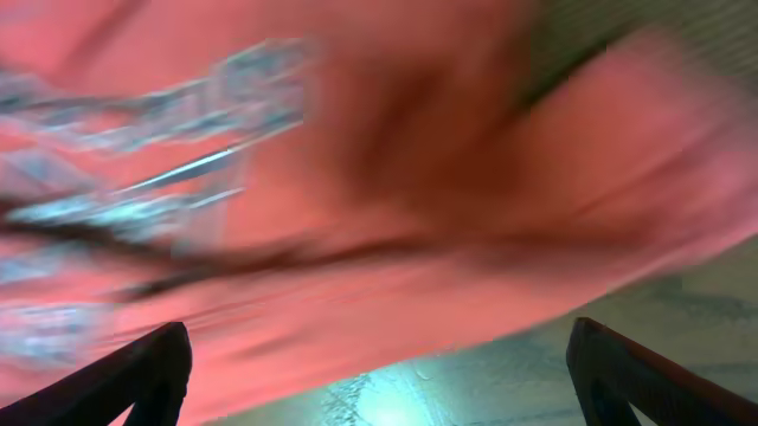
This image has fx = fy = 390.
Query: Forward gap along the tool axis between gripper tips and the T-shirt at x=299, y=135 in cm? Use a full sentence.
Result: The remaining forward travel before the fingers are even with the T-shirt is 13.6 cm.
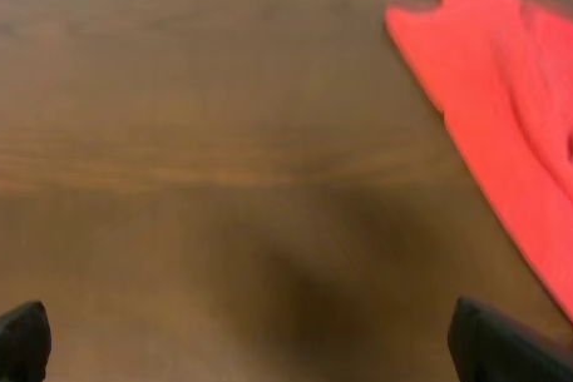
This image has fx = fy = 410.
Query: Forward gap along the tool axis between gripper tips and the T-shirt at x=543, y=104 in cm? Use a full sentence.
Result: The remaining forward travel before the fingers are even with the T-shirt is 29.6 cm.
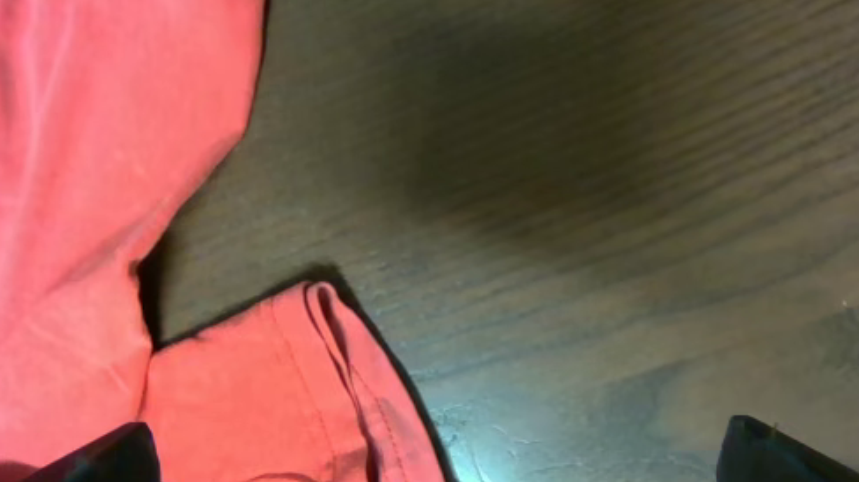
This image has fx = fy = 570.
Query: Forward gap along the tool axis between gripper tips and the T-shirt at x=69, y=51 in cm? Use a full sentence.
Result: The remaining forward travel before the fingers are even with the T-shirt is 15.6 cm.
